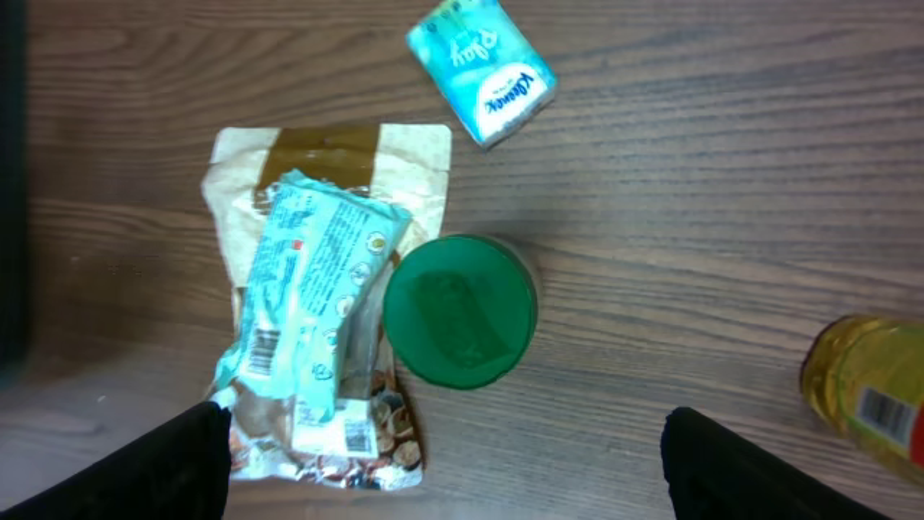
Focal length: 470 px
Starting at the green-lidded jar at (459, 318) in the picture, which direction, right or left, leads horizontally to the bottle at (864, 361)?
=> right
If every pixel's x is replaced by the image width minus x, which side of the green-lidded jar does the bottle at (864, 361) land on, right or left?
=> left
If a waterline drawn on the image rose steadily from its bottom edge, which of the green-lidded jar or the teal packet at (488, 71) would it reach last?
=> the teal packet
